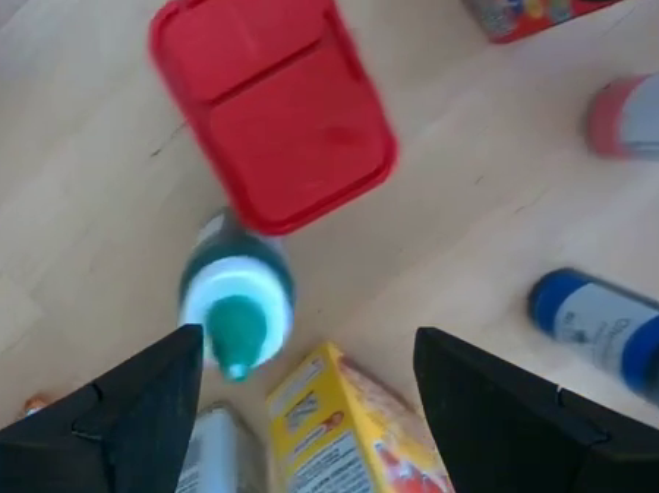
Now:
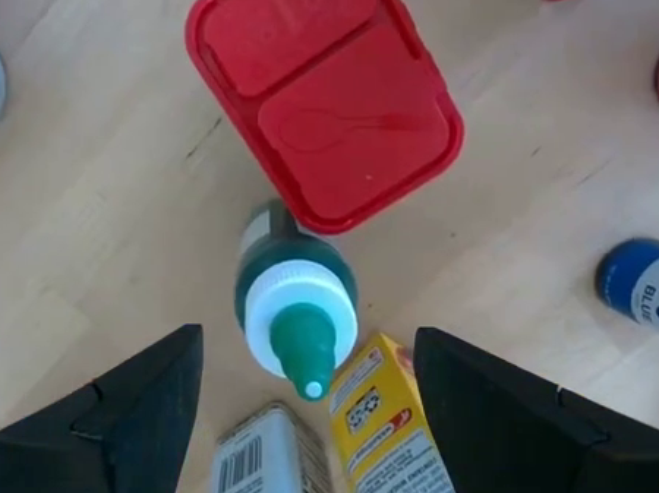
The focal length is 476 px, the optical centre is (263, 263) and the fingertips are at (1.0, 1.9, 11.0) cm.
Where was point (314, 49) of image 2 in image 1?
[266, 62]
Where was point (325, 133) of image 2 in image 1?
[272, 141]
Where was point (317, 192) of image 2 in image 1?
[261, 194]
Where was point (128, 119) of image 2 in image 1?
[94, 115]
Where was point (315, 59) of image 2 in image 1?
[267, 71]
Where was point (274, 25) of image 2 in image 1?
[230, 37]
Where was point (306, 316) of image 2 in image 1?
[241, 308]
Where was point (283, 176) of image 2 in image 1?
[230, 177]
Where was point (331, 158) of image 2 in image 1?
[276, 164]
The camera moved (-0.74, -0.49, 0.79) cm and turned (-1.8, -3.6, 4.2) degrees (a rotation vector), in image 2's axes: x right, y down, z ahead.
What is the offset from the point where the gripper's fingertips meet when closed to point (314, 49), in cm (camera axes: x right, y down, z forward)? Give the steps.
Match in image 1: (266, 62)
Lens distortion: small
Corrected for the turn = (266, 62) rotated by (1.8, 3.6, -4.2) degrees = (281, 43)
Parallax in x = 281 - 314 = -33 px
Pixels from centre = 281 - 263 = 18 px
Depth = (focal length * move right - pixels from centre * move ahead) / parallax = (476 * (-0.74) - 18 * 0.79) / (-33) = (-352.24 - 14.22) / (-33) = -366.46 / (-33) = 11.1 cm
Right of the camera = (x - centre x) * depth / focal length = (314 - 263) * 11.1 / 476 = 1.2 cm
Down from the camera = (y - centre y) * depth / focal length = (49 - 263) * 11.1 / 476 = -5.0 cm
From the fingertips = (right, down, depth) - fingertips = (1.2, -5.0, 11.1) - (1.0, 1.9, 11.0) = (0.2, -6.9, 0.1) cm
Between the fingers? no
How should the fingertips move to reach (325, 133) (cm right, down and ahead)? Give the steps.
Match in image 1: (272, 141)
Lens distortion: small
Corrected for the turn = (272, 141) rotated by (1.8, 3.6, -4.2) degrees = (293, 123)
Parallax in x = 293 - 325 = -32 px
Pixels from centre = 293 - 263 = 30 px
Depth = (focal length * move right - pixels from centre * move ahead) / parallax = (476 * (-0.74) - 30 * 0.79) / (-32) = (-352.24 - 23.7) / (-32) = -375.94 / (-32) = 11.7 cm
Right of the camera = (x - centre x) * depth / focal length = (325 - 263) * 11.7 / 476 = 1.5 cm
Down from the camera = (y - centre y) * depth / focal length = (133 - 263) * 11.7 / 476 = -3.2 cm
From the fingertips = (right, down, depth) - fingertips = (1.5, -3.2, 11.7) - (1.0, 1.9, 11.0) = (0.5, -5.1, 0.7) cm
Between the fingers? no
